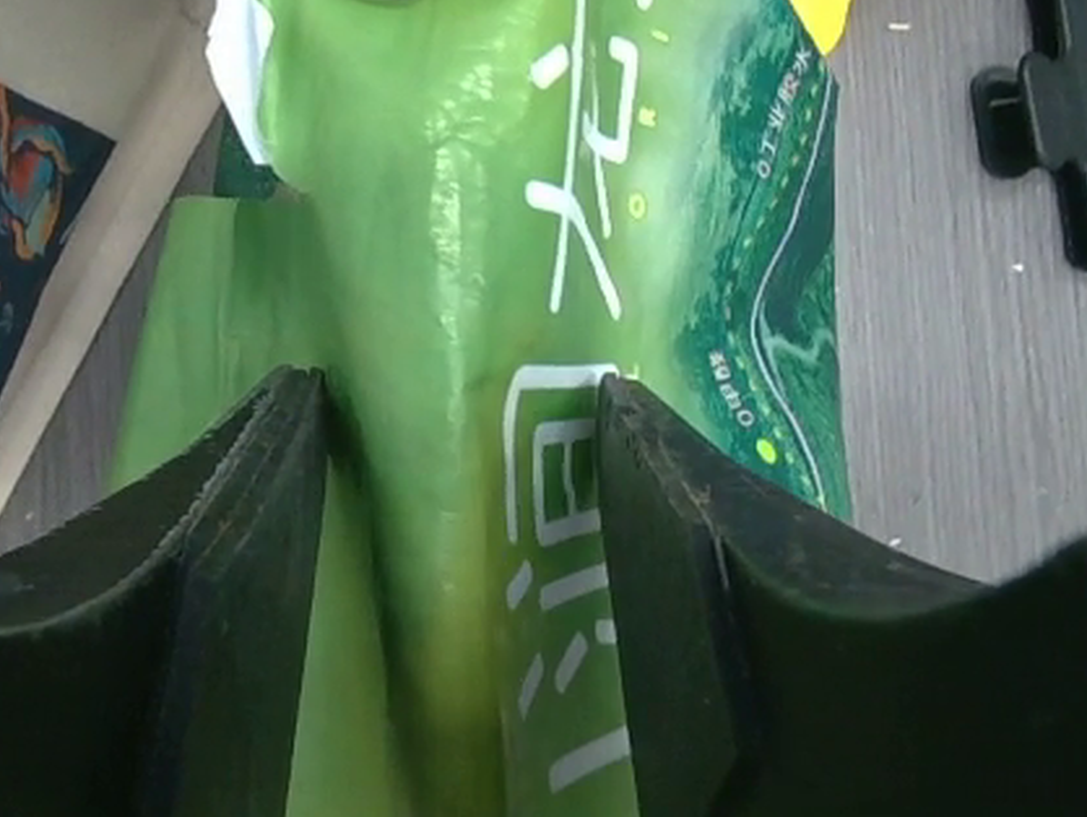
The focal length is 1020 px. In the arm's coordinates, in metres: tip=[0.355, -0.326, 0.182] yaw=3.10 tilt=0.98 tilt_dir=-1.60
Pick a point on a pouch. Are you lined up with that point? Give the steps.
Pouch: at (560, 160)
Going straight down, the gripper lands at: (460, 395)
Error right in the image: about 0.014 m
Error up in the image: about 0.031 m
Image right, in the arm's axes = (cos(yaw), sin(yaw)) = (cos(3.10), sin(3.10)) = (-0.999, 0.042)
Image up, in the arm's axes = (-sin(yaw), cos(yaw)) = (-0.042, -0.999)
Move = error right * image right + error up * image up = 0.014 * (-0.999, 0.042) + 0.031 * (-0.042, -0.999) = (-0.015, -0.030) m
Target = tip + move = (0.355, -0.326) + (-0.015, -0.030) = (0.340, -0.356) m
Length of the move = sqrt((-0.015)^2 + (-0.030)^2) = 0.034 m
Lined up (within 0.02 m)? 0.034 >= 0.02, so no
